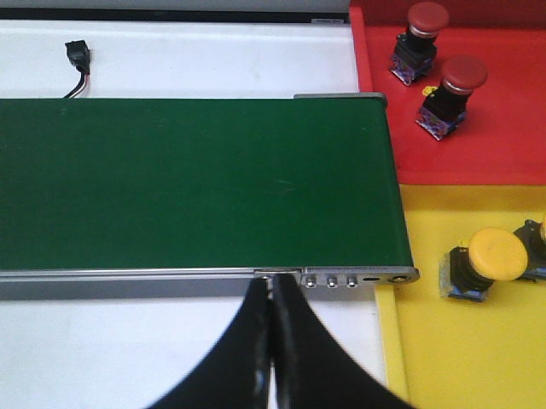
Q1. What's the camera depth reading for the point at (207,91)?
A1. 0.450 meters

Q2. Please tell me the depth of the point at (339,167) as seen from the camera.
A2. 0.324 meters

Q3. What distance is the point at (36,308) from the camera at?
A3. 0.341 meters

Q4. How far away from the viewer does the point at (408,104) sit?
A4. 0.439 meters

Q5. The point at (275,176) — depth?
A5. 0.319 meters

Q6. Can you measure the point at (339,167) to the point at (382,172)?
A6. 0.032 meters

Q7. Compute the norm of the vector from the point at (359,244) to the point at (275,176).
A7. 0.079 meters

